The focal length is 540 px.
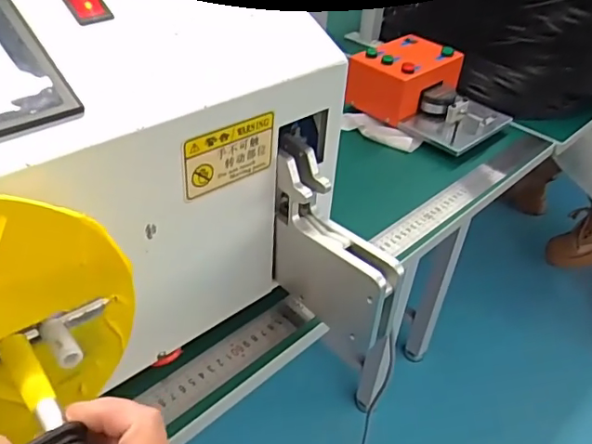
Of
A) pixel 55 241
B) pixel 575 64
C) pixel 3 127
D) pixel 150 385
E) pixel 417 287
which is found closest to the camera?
pixel 55 241

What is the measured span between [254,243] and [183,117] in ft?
0.50

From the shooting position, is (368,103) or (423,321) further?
(423,321)

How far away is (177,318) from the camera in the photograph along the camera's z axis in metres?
0.46

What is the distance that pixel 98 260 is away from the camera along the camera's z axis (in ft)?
0.96

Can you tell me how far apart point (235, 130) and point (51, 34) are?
132 millimetres

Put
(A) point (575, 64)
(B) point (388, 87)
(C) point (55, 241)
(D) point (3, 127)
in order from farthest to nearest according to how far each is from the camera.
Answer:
1. (A) point (575, 64)
2. (B) point (388, 87)
3. (D) point (3, 127)
4. (C) point (55, 241)

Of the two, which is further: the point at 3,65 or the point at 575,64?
the point at 575,64

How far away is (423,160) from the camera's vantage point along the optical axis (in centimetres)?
78.9

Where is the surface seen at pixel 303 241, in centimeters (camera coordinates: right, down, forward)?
(0.6, 1.6, 46.6)

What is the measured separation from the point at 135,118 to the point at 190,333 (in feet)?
0.71

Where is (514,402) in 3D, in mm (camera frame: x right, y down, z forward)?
(549, 454, 1363)

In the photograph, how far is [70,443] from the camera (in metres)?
0.24

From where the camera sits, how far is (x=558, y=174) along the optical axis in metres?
1.87

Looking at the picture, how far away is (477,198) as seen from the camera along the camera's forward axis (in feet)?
2.32

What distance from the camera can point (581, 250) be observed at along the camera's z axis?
1.69 m

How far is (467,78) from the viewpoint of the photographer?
0.94m

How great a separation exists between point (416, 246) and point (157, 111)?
0.37 meters

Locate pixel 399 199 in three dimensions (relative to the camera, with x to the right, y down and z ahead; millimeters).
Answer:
(154, -34, 809)

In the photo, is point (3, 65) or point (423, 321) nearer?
point (3, 65)

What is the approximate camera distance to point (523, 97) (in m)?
0.94

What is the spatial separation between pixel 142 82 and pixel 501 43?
0.77 metres

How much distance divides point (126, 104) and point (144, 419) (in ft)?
0.63
